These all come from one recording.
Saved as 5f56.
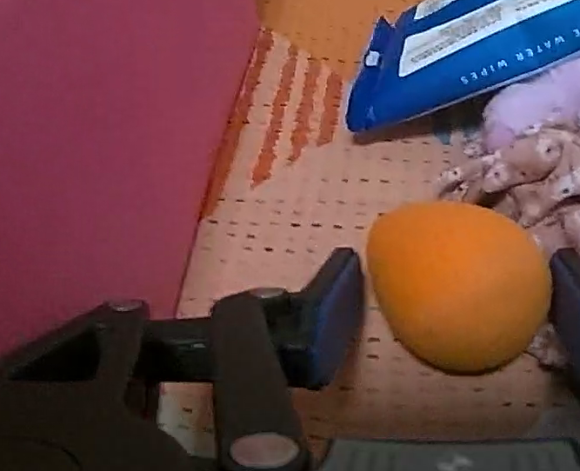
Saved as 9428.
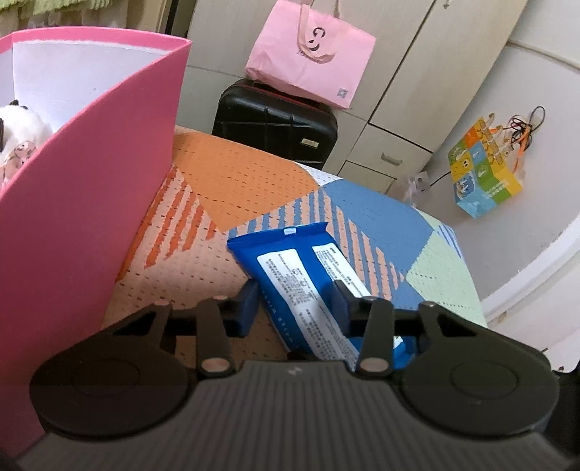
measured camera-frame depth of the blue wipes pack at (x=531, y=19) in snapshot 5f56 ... 18.4 centimetres
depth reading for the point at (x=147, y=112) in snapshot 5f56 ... 16.2 centimetres
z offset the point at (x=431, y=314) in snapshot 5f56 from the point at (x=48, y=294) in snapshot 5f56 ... 2.5 centimetres
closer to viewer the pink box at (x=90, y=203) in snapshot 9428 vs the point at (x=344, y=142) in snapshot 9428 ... the pink box at (x=90, y=203) in snapshot 9428
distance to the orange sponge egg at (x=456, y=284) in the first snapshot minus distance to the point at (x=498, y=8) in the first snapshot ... -5.8 centimetres
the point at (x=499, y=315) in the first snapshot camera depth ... 13.8 centimetres
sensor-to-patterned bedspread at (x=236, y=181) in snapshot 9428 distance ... 23.2 centimetres
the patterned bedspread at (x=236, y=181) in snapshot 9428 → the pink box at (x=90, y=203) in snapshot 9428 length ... 15.2 centimetres
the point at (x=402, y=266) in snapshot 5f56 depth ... 14.9 centimetres
